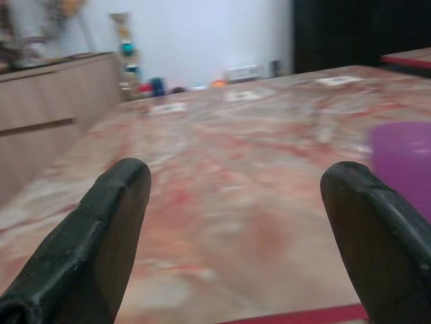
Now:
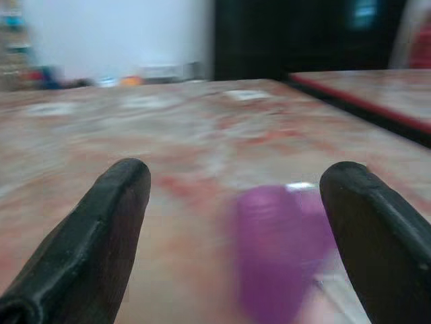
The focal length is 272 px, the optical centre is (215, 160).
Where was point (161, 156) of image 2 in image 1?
[274, 132]
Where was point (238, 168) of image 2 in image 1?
[347, 135]
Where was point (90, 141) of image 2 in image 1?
[210, 126]
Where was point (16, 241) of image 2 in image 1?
[188, 186]
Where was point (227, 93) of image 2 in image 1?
[317, 81]
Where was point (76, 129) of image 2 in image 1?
[196, 119]
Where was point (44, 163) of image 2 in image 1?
[182, 142]
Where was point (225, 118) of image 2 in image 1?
[322, 100]
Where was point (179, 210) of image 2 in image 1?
[304, 165]
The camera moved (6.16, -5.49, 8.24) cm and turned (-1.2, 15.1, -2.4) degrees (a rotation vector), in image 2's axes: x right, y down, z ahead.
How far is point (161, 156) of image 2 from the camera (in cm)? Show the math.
In image 1: (274, 132)
Lens distortion: small
With the camera's turn undone = (274, 132) rotated by (1.2, -15.1, 2.4) degrees = (203, 128)
Shift in x = 203 - 161 = 42 px
Pixels from centre = 203 - 215 = -12 px
Depth = (focal length * move right - pixels from centre * move ahead) / shift = (272 * 6.16 - (-12) * 8.24) / 42 = (1675.52 - (-98.88)) / 42 = 1774.4 / 42 = 42.2 cm
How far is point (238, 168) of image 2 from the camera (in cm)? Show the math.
In image 1: (347, 135)
Lens distortion: small
With the camera's turn undone = (347, 135) rotated by (1.2, -15.1, 2.4) degrees = (268, 135)
Shift in y = 135 - 168 = -33 px
Pixels from centre = 135 - 160 = -25 px
Depth = (focal length * move down - pixels from centre * move ahead) / shift = (272 * (-5.49) - (-25) * 8.24) / (-33) = (-1493.28 - (-206)) / (-33) = -1287.28 / (-33) = 39.0 cm
